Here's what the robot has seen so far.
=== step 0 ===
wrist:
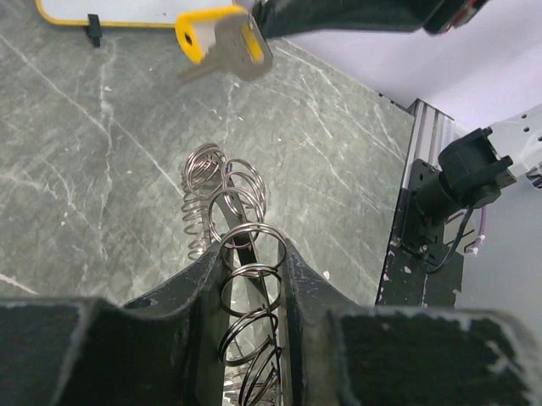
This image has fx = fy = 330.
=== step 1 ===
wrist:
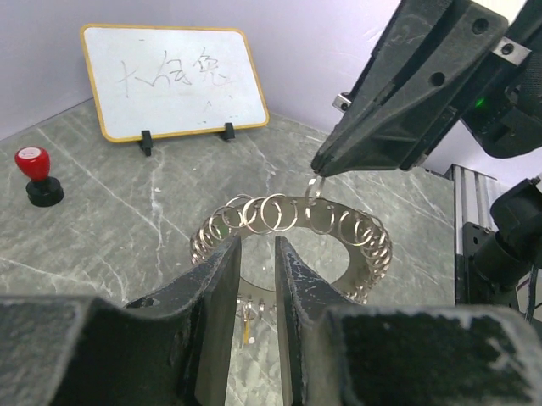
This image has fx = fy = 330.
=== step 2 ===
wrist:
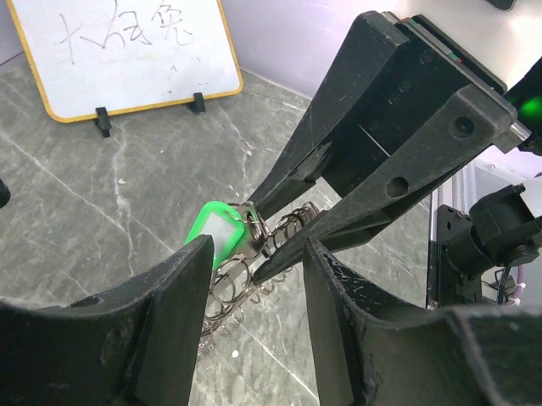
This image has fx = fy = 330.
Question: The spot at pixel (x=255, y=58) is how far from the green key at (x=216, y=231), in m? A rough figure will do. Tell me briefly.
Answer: 0.62 metres or so.

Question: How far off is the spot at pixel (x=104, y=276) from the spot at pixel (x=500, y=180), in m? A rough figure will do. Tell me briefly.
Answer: Somewhere around 0.72 metres.

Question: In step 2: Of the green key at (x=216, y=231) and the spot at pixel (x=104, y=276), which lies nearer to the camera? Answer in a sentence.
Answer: It looks like the green key at (x=216, y=231) is nearer.

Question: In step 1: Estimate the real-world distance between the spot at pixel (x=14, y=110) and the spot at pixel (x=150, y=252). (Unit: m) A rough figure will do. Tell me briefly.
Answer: About 0.37 metres, straight-line.

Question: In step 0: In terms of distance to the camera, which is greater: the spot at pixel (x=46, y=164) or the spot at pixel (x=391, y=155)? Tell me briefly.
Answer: Looks like the spot at pixel (x=391, y=155).

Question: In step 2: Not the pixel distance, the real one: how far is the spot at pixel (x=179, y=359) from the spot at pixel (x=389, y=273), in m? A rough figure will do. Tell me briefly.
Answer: Around 0.43 metres.

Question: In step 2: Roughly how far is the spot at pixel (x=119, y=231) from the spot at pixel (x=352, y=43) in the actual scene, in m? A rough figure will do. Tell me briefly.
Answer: 0.36 metres

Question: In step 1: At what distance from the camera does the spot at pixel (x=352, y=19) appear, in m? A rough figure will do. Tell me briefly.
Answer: 0.62 metres from the camera.

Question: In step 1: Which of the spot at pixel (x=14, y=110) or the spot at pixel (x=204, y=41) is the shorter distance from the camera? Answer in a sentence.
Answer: The nearer one is the spot at pixel (x=14, y=110).

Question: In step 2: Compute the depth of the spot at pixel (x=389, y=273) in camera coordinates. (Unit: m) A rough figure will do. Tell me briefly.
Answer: Estimated at 0.47 metres.

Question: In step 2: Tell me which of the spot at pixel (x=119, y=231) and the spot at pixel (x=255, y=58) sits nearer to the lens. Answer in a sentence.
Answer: Pretty sure it's the spot at pixel (x=119, y=231).

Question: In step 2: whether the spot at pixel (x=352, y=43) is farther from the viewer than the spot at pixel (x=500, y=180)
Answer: Nope

